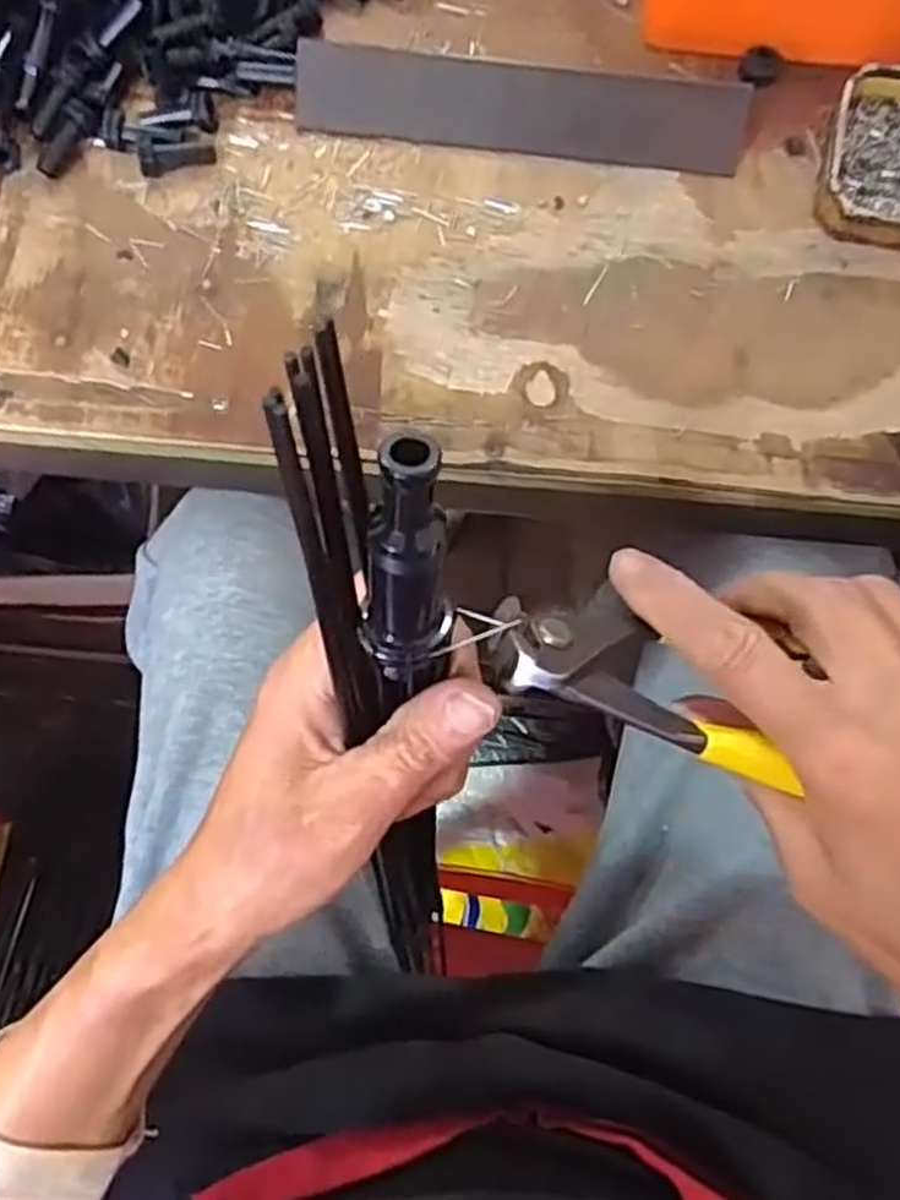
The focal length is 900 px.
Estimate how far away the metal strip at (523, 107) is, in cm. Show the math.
Edges: (296, 86), (744, 132)
Actual size ≈ 22.0 cm
Size in the image = √((744 - 296)² + (132 - 86)²) = 450 px
Depth = focal length · actual size / size in the image = 900 · 22.0 / 450 = 44.0 cm
